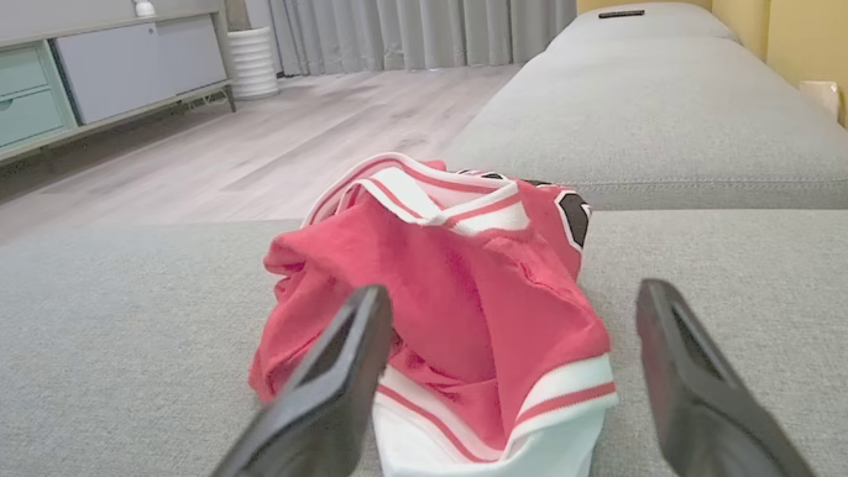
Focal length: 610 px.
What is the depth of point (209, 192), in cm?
191.4
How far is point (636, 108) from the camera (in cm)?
83.0
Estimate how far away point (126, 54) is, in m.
2.421
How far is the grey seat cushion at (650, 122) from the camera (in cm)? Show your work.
Actual span ≈ 49.4 cm
Edge pixels: (467, 125), (834, 121)
Span in the image = √((834 − 467)² + (125 − 121)²) = 367 px
Depth = focal length × actual span ÷ span in the image = 610 × 49.4 ÷ 367 = 82.1 cm
